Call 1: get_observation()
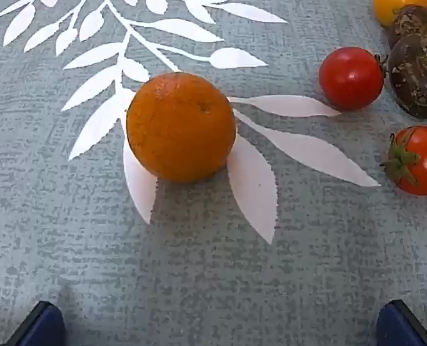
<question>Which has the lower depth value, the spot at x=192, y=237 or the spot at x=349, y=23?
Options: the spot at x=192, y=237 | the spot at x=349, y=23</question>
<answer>the spot at x=192, y=237</answer>
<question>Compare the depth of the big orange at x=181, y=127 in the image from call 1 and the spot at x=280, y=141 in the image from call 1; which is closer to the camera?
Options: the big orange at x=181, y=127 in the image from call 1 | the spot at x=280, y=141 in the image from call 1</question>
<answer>the big orange at x=181, y=127 in the image from call 1</answer>
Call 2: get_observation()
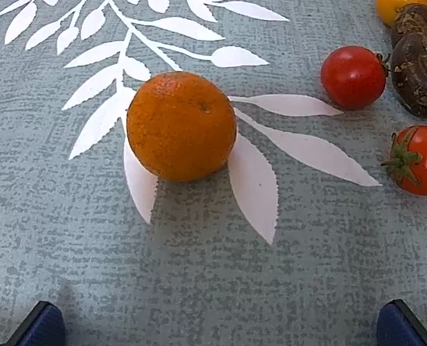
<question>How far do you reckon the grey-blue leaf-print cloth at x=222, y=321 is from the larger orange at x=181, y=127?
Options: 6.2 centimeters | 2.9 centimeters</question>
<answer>6.2 centimeters</answer>
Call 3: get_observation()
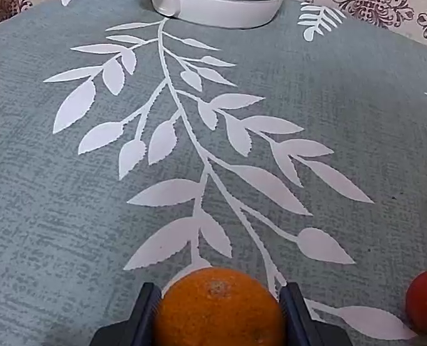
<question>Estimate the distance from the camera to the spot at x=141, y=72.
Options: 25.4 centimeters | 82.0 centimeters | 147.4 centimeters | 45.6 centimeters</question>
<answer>25.4 centimeters</answer>
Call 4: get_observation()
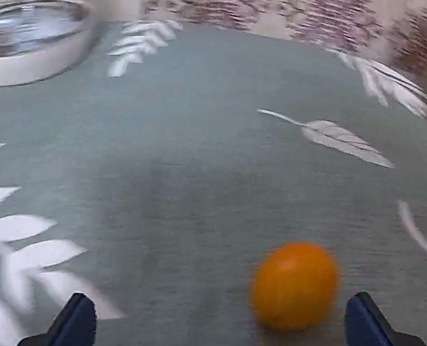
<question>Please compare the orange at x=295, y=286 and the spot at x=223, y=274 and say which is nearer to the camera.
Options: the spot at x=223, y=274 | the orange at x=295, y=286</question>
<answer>the orange at x=295, y=286</answer>
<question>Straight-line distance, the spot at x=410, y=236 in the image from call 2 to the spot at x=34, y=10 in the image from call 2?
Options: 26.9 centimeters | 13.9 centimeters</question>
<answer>26.9 centimeters</answer>
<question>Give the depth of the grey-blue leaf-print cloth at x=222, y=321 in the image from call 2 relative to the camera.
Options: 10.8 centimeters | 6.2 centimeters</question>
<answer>10.8 centimeters</answer>
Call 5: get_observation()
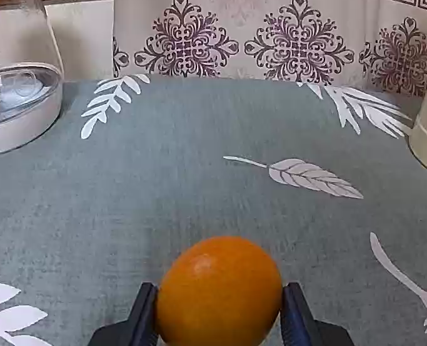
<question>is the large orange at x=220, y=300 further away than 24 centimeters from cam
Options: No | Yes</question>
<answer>No</answer>
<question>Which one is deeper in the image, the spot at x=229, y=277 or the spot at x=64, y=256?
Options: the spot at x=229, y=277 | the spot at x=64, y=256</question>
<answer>the spot at x=64, y=256</answer>
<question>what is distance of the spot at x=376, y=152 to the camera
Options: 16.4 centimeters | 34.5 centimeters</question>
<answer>34.5 centimeters</answer>
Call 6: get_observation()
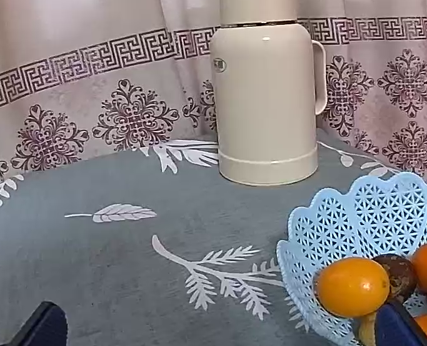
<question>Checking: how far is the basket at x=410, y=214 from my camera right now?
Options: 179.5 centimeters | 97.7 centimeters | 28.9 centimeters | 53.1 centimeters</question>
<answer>28.9 centimeters</answer>
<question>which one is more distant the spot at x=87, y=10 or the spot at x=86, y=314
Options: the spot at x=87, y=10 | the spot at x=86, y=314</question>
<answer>the spot at x=87, y=10</answer>
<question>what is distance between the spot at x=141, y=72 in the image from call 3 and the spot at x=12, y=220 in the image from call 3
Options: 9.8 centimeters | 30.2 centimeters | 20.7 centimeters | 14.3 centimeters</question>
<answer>14.3 centimeters</answer>
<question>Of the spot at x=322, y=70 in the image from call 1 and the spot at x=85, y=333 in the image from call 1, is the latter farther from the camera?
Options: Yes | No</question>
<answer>No</answer>
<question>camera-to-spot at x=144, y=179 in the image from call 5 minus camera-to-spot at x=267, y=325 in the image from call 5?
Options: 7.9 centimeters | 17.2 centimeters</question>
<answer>17.2 centimeters</answer>
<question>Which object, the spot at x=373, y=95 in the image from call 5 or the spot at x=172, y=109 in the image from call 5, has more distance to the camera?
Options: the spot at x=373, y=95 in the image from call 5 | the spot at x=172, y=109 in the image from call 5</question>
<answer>the spot at x=373, y=95 in the image from call 5</answer>
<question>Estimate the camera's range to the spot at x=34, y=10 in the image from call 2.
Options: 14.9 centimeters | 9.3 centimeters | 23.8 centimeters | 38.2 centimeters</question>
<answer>23.8 centimeters</answer>
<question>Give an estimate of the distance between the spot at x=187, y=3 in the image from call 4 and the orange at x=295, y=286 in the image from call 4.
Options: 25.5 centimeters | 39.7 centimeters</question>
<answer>39.7 centimeters</answer>
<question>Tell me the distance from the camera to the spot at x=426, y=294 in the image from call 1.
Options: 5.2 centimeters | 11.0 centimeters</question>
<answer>11.0 centimeters</answer>
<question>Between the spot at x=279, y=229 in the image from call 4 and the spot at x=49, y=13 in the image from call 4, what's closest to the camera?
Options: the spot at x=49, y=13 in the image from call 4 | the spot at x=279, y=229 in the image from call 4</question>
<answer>the spot at x=279, y=229 in the image from call 4</answer>
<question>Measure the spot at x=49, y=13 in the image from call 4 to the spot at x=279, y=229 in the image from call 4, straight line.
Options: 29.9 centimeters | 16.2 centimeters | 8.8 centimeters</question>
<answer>29.9 centimeters</answer>
